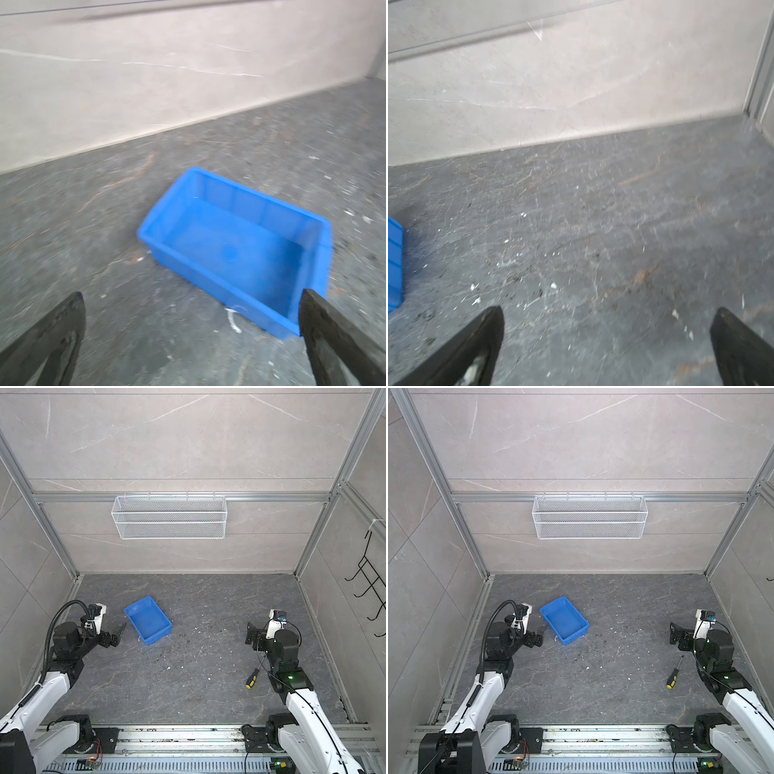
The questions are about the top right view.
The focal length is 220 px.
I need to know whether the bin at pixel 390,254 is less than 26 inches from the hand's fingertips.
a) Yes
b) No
a
